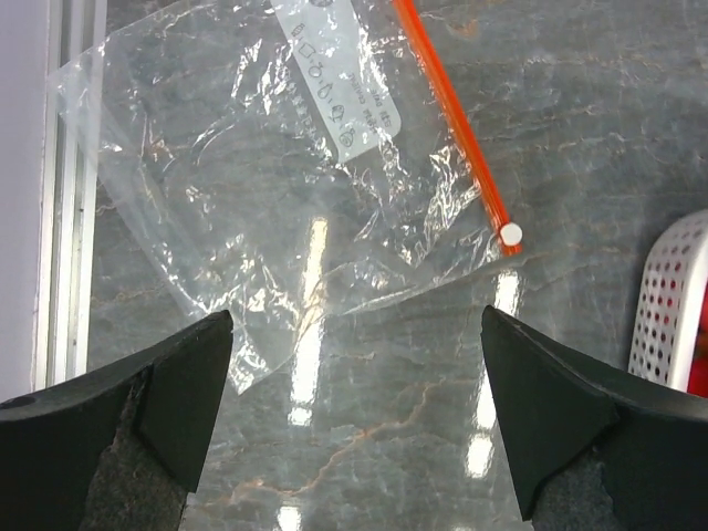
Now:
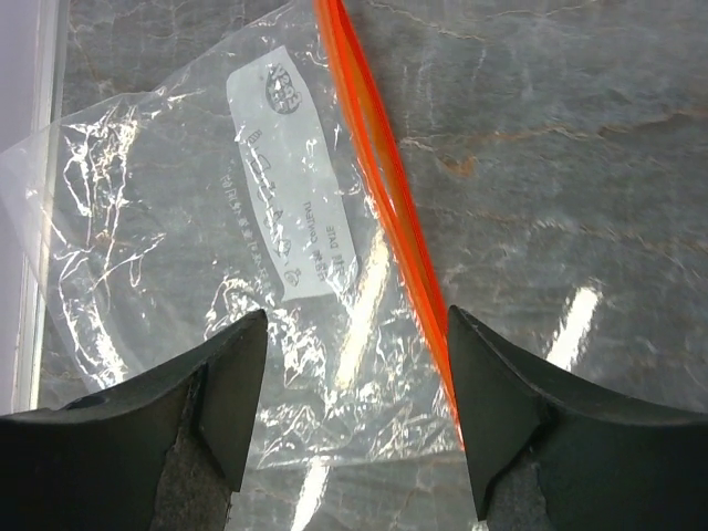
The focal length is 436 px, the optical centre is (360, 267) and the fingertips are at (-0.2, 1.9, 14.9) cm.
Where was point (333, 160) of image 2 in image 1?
[369, 36]
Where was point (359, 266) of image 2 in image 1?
[401, 116]
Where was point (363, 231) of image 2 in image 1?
[401, 88]
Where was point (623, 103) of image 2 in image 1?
out of view
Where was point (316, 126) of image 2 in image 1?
[352, 12]
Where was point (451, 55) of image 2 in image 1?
out of view
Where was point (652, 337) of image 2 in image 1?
[619, 130]
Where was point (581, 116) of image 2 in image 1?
out of view
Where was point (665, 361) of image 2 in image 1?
[630, 146]
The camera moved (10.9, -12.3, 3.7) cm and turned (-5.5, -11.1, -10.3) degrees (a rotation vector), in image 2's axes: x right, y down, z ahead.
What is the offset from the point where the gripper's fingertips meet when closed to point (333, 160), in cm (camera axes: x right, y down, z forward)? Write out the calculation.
In image 1: (369, 36)
Lens distortion: small
With the camera's turn undone = (369, 36) rotated by (5.5, 11.1, 10.3) degrees = (507, -16)
Shift in y = -16 - 160 = -176 px
Pixels from centre = -16 - 267 = -283 px
Depth = (focal length * move down - pixels from centre * move ahead) / shift = (436 * (-12.3) - (-283) * 3.7) / (-176) = (-5362.8 - (-1047.1)) / (-176) = -4315.7 / (-176) = 24.5 cm
Right of the camera = (x - centre x) * depth / focal length = (333 - 360) * 24.5 / 436 = -1.5 cm
Down from the camera = (y - centre y) * depth / focal length = (160 - 267) * 24.5 / 436 = -6.0 cm
From the fingertips = (right, down, depth) - fingertips = (-1.5, -6.0, 24.5) - (-0.2, 1.9, 14.9) = (-1.3, -7.9, 9.6) cm
Between the fingers? no
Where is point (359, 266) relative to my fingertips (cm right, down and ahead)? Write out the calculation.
In image 1: (401, 116)
Lens distortion: small
With the camera's turn undone = (401, 116) rotated by (5.5, 11.1, 10.3) degrees = (525, 78)
Shift in y = 78 - 266 = -188 px
Pixels from centre = 78 - 267 = -189 px
Depth = (focal length * move down - pixels from centre * move ahead) / shift = (436 * (-12.3) - (-189) * 3.7) / (-188) = (-5362.8 - (-699.3)) / (-188) = -4663.5 / (-188) = 24.8 cm
Right of the camera = (x - centre x) * depth / focal length = (359 - 360) * 24.8 / 436 = -0.1 cm
Down from the camera = (y - centre y) * depth / focal length = (266 - 267) * 24.8 / 436 = -0.1 cm
From the fingertips = (right, down, depth) - fingertips = (-0.1, -0.1, 24.8) - (-0.2, 1.9, 14.9) = (0.1, -2.0, 9.9) cm
Between the fingers? no
